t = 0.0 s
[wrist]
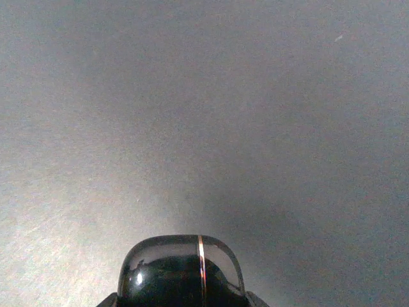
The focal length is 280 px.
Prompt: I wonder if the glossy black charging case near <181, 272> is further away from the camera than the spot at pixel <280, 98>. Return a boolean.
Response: false

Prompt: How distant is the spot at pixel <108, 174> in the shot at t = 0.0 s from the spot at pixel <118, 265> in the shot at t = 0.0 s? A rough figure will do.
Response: roughly 6 cm

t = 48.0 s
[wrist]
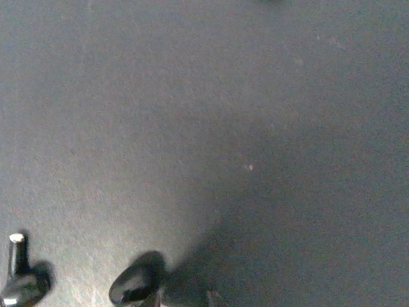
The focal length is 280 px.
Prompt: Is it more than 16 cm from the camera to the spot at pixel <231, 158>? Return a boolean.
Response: false

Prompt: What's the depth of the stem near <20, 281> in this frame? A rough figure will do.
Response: roughly 11 cm

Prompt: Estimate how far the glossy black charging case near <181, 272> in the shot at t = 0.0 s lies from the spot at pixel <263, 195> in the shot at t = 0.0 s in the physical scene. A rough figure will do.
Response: roughly 11 cm

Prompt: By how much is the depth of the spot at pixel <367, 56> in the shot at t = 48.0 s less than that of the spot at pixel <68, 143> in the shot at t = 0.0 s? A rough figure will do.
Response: 7 cm

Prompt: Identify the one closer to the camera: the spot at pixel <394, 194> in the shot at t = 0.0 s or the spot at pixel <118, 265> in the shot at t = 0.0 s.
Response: the spot at pixel <118, 265> in the shot at t = 0.0 s

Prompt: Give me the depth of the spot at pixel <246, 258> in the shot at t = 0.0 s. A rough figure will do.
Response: roughly 18 cm

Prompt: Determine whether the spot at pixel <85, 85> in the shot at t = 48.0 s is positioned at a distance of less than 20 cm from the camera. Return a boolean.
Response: true

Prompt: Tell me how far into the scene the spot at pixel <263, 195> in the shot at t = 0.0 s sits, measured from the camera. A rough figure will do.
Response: roughly 19 cm

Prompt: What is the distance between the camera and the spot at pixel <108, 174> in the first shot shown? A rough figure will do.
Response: roughly 18 cm

